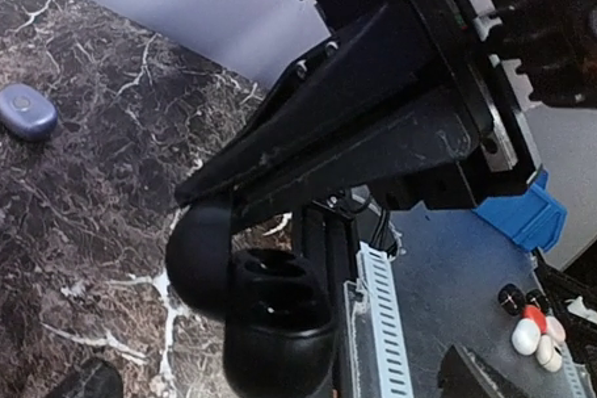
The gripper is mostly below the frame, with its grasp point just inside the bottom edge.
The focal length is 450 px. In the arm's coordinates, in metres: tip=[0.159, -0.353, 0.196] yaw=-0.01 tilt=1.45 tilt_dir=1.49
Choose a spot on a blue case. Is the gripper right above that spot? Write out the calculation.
Blue case: at (25, 112)
Where the gripper would land: (283, 382)
Offset right in the picture ≈ -0.157 m
Offset up in the picture ≈ 0.257 m
Picture right, in the arm's axes = (cos(yaw), sin(yaw)) = (cos(-0.01), sin(-0.01)) = (1.000, -0.010)
Picture up, in the arm's axes = (-sin(yaw), cos(yaw)) = (0.010, 1.000)
Move = offset right × picture right + offset up × picture up = -0.157 × (1.000, -0.010) + 0.257 × (0.010, 1.000) = (-0.154, 0.259) m
New position = tip + move = (0.159, -0.353) + (-0.154, 0.259) = (0.005, -0.094) m
Distance to move = √((-0.154)² + 0.259²) = 0.301 m
Lined up (within 0.02 m)? 0.301 ≥ 0.02, so no
